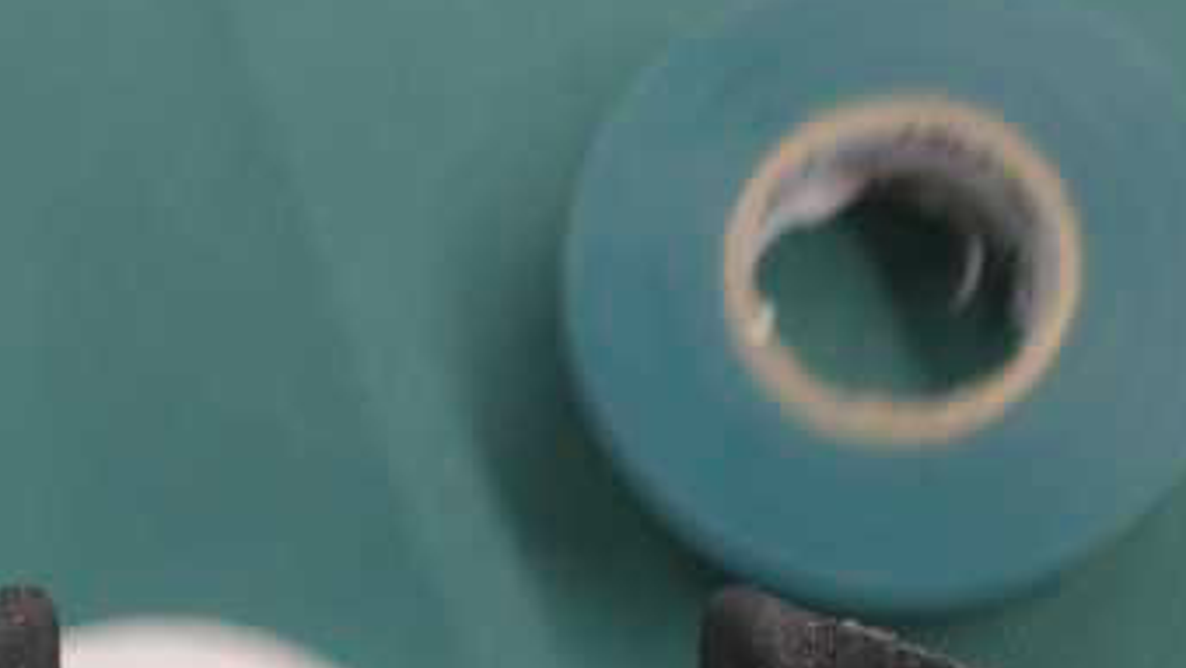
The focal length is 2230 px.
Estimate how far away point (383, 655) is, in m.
0.253
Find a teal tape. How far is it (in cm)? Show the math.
Position in the image: (827, 515)
Opposite edges: (765, 6), (1049, 572)
Apparent size = sqrt((1049 - 765)**2 + (572 - 6)**2) = 633 px
True size ~ 6.9 cm
Distance = focal length * true size / apparent size = 2230 * 6.9 / 633 = 24.3 cm
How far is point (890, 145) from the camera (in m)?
0.244
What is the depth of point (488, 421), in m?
0.258
